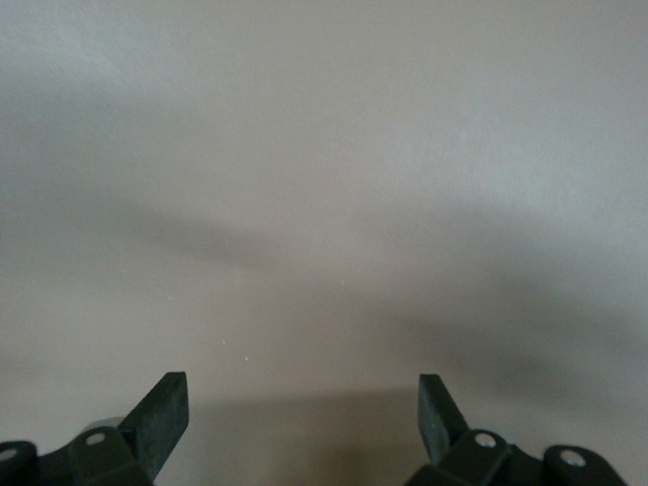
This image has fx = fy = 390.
Along the depth axis, point (282, 426) lies beyond point (275, 218) by 5.4 cm.
Going straight from point (379, 44) to point (509, 15) covers 10.0 cm.
Depth comparison of point (590, 395) and point (236, 15): the farther is point (590, 395).
As for point (379, 44) and point (368, 430), the farther away is point (368, 430).
Seen from the camera, point (509, 15) lies at a depth of 29.0 cm.
The real-world distance between point (368, 430) and point (236, 15) is approximately 37.4 cm.
The distance separating point (275, 218) and point (590, 395) is roughly 35.9 cm.
